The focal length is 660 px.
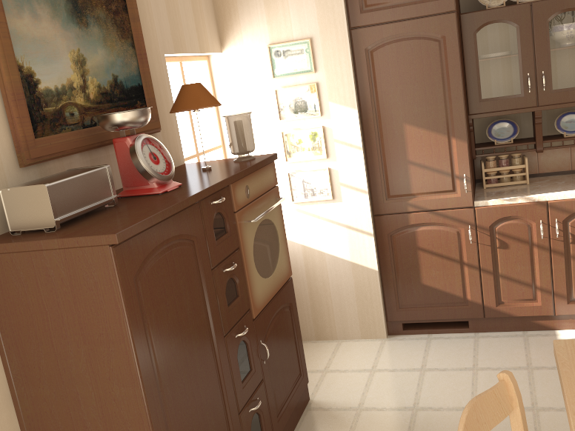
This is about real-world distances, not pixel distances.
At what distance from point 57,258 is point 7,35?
0.79 metres

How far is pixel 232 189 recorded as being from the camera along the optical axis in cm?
273

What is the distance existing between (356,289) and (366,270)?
0.14m

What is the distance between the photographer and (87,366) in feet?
6.57

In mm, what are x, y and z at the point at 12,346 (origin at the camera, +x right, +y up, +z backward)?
(-854, -407, -2063)

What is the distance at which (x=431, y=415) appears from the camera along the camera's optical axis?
3.19 metres

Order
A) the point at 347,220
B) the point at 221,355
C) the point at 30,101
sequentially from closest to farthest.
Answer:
the point at 30,101 < the point at 221,355 < the point at 347,220

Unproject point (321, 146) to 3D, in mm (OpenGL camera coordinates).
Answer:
(205, 419, -3981)

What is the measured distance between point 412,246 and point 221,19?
179cm

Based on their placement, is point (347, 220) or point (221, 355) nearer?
point (221, 355)

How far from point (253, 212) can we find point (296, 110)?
1.22 metres

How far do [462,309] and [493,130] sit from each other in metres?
1.15

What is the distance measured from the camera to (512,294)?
3902 mm

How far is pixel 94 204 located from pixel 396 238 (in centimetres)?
224

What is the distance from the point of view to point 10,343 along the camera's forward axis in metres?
2.06

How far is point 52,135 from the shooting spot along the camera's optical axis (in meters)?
2.38

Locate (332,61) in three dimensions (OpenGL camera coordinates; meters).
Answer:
(0.26, 0.90, -3.84)

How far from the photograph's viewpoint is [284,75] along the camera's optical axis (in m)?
3.94

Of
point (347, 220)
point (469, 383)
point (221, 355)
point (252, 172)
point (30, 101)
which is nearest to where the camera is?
point (30, 101)

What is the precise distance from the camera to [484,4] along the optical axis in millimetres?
3911

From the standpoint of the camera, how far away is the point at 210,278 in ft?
8.08

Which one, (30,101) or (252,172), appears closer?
(30,101)

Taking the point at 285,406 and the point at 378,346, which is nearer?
the point at 285,406
